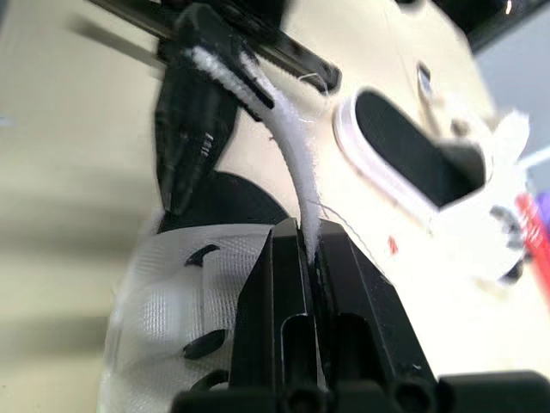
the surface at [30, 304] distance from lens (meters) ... 0.113
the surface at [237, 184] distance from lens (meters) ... 0.154
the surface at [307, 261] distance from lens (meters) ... 0.081
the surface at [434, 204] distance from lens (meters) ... 0.275
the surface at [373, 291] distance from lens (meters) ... 0.067
